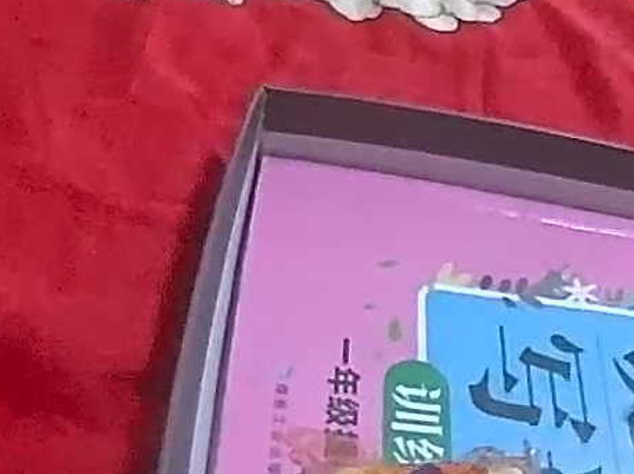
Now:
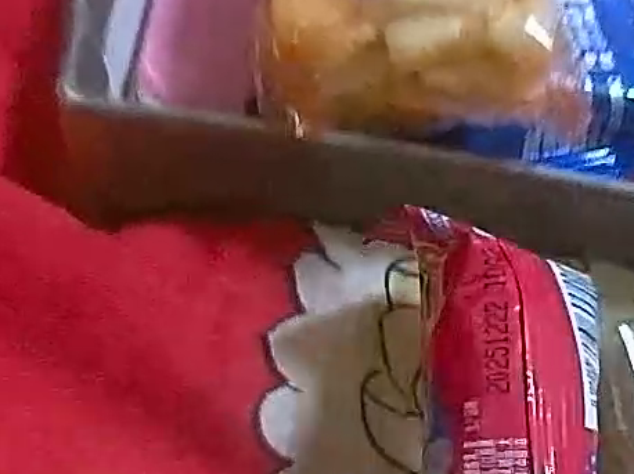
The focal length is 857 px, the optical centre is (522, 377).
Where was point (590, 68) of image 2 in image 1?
out of view
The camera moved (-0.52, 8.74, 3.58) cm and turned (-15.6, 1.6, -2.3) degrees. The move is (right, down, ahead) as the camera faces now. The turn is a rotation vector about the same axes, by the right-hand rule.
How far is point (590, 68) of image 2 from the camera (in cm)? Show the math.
In image 1: out of view, so can't triangulate
Depth by eye ≈ 16.4 cm
